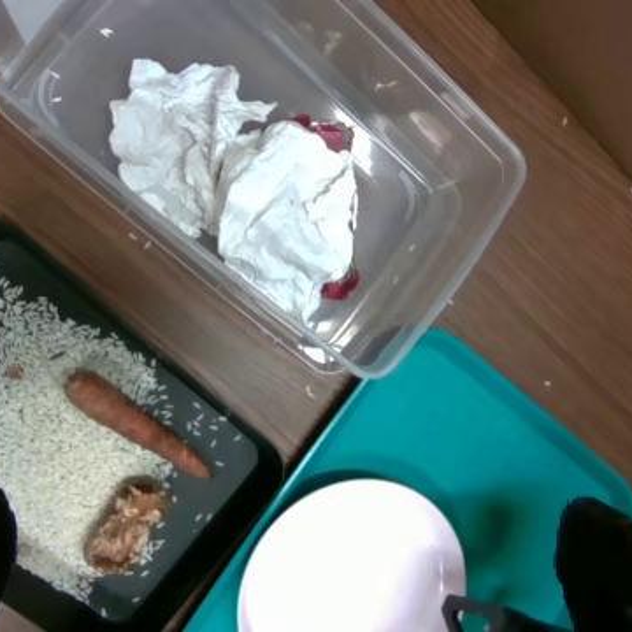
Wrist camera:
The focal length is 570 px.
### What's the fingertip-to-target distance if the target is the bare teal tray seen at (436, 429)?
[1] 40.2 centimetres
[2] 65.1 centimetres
1

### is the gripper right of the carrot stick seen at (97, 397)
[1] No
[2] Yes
2

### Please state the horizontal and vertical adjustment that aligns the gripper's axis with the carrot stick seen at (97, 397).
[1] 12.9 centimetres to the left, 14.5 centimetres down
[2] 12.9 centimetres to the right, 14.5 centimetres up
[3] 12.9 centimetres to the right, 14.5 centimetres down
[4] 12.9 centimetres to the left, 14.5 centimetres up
1

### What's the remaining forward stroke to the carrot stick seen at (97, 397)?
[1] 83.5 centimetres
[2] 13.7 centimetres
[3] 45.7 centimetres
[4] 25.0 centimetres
4

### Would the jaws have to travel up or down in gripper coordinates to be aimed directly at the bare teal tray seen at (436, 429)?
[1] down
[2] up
1

